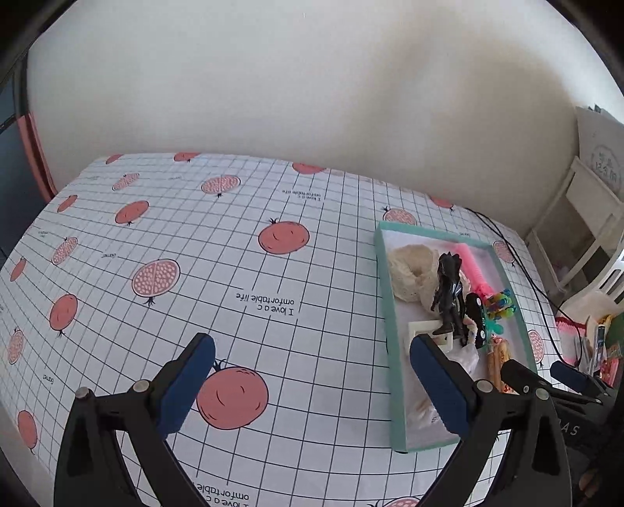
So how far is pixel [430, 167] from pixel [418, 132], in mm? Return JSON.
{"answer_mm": 91}
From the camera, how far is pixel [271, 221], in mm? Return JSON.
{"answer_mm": 344}
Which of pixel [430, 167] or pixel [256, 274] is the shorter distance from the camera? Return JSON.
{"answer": "pixel [256, 274]"}
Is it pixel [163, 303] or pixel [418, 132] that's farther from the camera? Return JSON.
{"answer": "pixel [418, 132]"}
